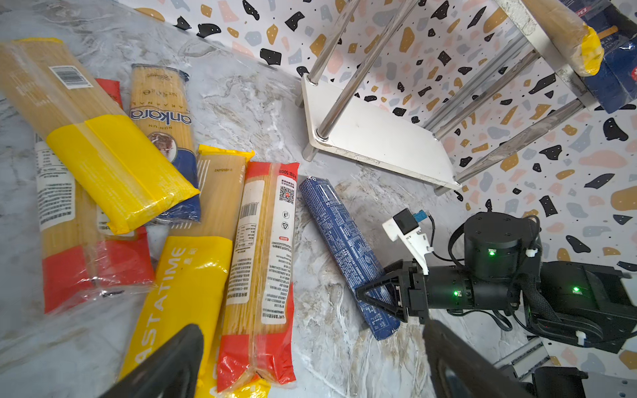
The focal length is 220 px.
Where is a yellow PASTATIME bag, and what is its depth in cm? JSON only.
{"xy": [193, 267], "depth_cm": 25.7}
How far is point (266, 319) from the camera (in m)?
0.250
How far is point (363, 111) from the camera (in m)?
0.560
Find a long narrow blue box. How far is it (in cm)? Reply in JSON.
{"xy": [352, 253], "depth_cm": 36.1}
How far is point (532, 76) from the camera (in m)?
0.665
